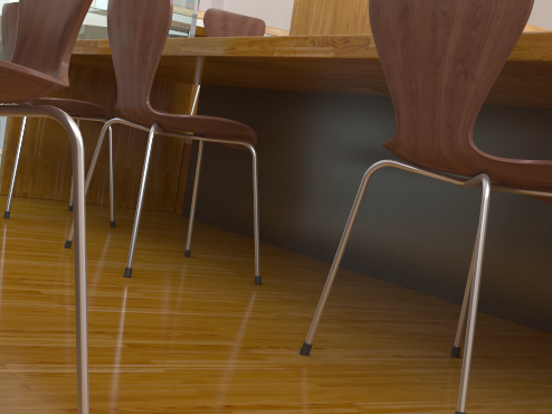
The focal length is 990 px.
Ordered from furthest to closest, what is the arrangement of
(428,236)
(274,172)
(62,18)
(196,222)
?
(196,222)
(274,172)
(428,236)
(62,18)

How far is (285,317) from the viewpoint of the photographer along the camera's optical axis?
2.12 metres

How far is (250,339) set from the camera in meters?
1.83

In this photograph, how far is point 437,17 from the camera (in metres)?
1.54

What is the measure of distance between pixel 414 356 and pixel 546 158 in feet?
2.76

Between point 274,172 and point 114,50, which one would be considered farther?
point 274,172

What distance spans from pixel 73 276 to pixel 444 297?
1075 mm

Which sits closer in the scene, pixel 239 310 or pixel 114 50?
pixel 239 310

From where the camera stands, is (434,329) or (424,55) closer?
(424,55)

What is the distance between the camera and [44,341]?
1.58 meters

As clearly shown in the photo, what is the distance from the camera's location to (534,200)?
2519 mm

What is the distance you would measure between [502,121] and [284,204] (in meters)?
1.07

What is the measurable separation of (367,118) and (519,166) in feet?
5.57

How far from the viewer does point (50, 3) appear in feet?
3.76

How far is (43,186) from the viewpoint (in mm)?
4009

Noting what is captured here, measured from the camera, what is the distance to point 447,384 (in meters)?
1.69

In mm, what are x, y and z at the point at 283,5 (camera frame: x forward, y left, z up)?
(12355, -92, 2519)

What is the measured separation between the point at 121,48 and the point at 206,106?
1.56 meters

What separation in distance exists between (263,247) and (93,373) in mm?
2017

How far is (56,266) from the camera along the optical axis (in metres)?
2.34

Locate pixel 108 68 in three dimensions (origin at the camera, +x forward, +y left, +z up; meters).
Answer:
(4.02, 0.67, 0.56)

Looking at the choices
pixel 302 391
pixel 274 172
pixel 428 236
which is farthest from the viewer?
pixel 274 172

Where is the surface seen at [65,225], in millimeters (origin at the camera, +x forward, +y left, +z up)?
(3214, 676, -59)
